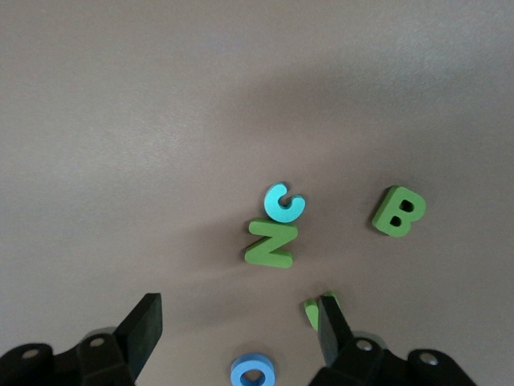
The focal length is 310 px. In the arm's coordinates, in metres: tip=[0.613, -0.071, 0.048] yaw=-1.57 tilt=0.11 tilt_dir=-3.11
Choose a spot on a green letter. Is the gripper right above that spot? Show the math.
Green letter: at (263, 252)
Spot straight below the gripper: (244, 271)
Offset right in the picture ≈ 0.013 m
Offset up in the picture ≈ 0.016 m
Picture right, in the arm's axes = (cos(yaw), sin(yaw)) = (cos(-1.57), sin(-1.57)) = (0.001, -1.000)
Picture up, in the arm's axes = (-sin(yaw), cos(yaw)) = (1.000, 0.001)
Move = offset right × picture right + offset up × picture up = 0.013 × (0.001, -1.000) + 0.016 × (1.000, 0.001) = (0.016, -0.013) m
New position = tip + move = (0.613, -0.071) + (0.016, -0.013) = (0.629, -0.084) m
Distance to move = √(0.016² + (-0.013)²) = 0.021 m
Lined up (within 0.02 m)? 0.021 ≥ 0.02, so no
